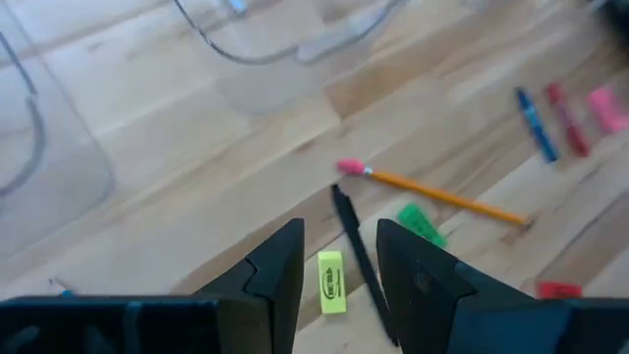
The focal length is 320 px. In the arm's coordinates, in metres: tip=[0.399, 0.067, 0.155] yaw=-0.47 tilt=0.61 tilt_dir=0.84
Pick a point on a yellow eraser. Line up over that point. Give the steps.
Yellow eraser: at (330, 281)
Spot straight below the gripper: (294, 248)
Error right in the image ≈ 0.031 m
Error up in the image ≈ -0.028 m
Image right, in the arm's axes = (cos(yaw), sin(yaw)) = (cos(-0.47), sin(-0.47)) = (0.892, -0.453)
Image up, in the arm's axes = (-sin(yaw), cos(yaw)) = (0.453, 0.892)
Move = error right × image right + error up × image up = 0.031 × (0.892, -0.453) + (-0.028) × (0.453, 0.892) = (0.015, -0.039) m
Goal = tip + move = (0.399, 0.067) + (0.015, -0.039) = (0.414, 0.028) m
Length of the move = √(0.015² + (-0.039)²) = 0.042 m
Lined up before moving (within 0.02 m)? 0.042 ≥ 0.02, so no
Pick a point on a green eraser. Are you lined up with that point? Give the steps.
Green eraser: at (423, 225)
Spot straight below the gripper: (294, 248)
Error right in the image ≈ 0.118 m
Error up in the image ≈ 0.021 m
Image right, in the arm's axes = (cos(yaw), sin(yaw)) = (cos(-0.47), sin(-0.47)) = (0.892, -0.453)
Image up, in the arm's axes = (-sin(yaw), cos(yaw)) = (0.453, 0.892)
Move = error right × image right + error up × image up = 0.118 × (0.892, -0.453) + 0.021 × (0.453, 0.892) = (0.115, -0.035) m
Goal = tip + move = (0.399, 0.067) + (0.115, -0.035) = (0.514, 0.032) m
Length of the move = √(0.115² + (-0.035)²) = 0.120 m
Lined up (within 0.02 m)? 0.120 ≥ 0.02, so no
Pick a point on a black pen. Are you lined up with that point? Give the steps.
Black pen: at (365, 259)
Spot straight below the gripper: (294, 248)
Error right in the image ≈ 0.062 m
Error up in the image ≈ -0.009 m
Image right, in the arm's axes = (cos(yaw), sin(yaw)) = (cos(-0.47), sin(-0.47)) = (0.892, -0.453)
Image up, in the arm's axes = (-sin(yaw), cos(yaw)) = (0.453, 0.892)
Move = error right × image right + error up × image up = 0.062 × (0.892, -0.453) + (-0.009) × (0.453, 0.892) = (0.051, -0.036) m
Goal = tip + move = (0.399, 0.067) + (0.051, -0.036) = (0.450, 0.031) m
Length of the move = √(0.051² + (-0.036)²) = 0.062 m
Lined up (within 0.02 m)? 0.062 ≥ 0.02, so no
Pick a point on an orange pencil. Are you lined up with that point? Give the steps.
Orange pencil: at (431, 193)
Spot straight below the gripper: (294, 248)
Error right in the image ≈ 0.130 m
Error up in the image ≈ 0.051 m
Image right, in the arm's axes = (cos(yaw), sin(yaw)) = (cos(-0.47), sin(-0.47)) = (0.892, -0.453)
Image up, in the arm's axes = (-sin(yaw), cos(yaw)) = (0.453, 0.892)
Move = error right × image right + error up × image up = 0.130 × (0.892, -0.453) + 0.051 × (0.453, 0.892) = (0.139, -0.013) m
Goal = tip + move = (0.399, 0.067) + (0.139, -0.013) = (0.538, 0.054) m
Length of the move = √(0.139² + (-0.013)²) = 0.140 m
Lined up (within 0.02 m)? 0.140 ≥ 0.02, so no
